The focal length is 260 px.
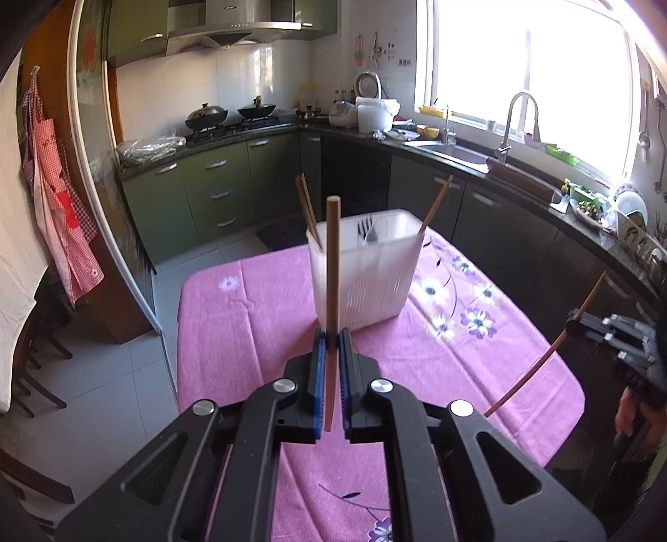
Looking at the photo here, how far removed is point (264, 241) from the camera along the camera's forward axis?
1860 millimetres

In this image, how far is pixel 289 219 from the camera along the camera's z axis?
2070 mm

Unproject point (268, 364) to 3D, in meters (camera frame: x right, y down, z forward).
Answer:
(-0.087, 0.126, 0.336)

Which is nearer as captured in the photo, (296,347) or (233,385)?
(233,385)

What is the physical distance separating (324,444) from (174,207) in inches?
66.06

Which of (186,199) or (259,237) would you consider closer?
(186,199)

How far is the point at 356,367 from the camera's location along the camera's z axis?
0.093 metres

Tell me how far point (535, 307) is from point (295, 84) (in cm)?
245.0

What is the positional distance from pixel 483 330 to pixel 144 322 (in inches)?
58.60

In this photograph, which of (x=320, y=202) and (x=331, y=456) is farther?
(x=320, y=202)

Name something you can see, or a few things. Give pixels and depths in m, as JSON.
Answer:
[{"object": "white utensil holder", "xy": [363, 267], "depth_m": 0.297}, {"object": "wooden chopstick", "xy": [332, 267], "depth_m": 0.107}, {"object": "dark fork", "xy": [367, 232], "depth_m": 0.340}, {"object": "sink counter", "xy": [459, 150], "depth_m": 1.160}]

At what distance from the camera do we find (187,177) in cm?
137.2

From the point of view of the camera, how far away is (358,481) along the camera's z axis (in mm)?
214

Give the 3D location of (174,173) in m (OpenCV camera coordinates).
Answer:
(-0.973, -0.628, 1.299)

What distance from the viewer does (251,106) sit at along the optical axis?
1.524 metres

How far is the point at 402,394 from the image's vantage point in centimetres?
7.4

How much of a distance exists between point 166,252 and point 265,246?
2.446 feet

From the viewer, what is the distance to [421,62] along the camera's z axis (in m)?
1.184
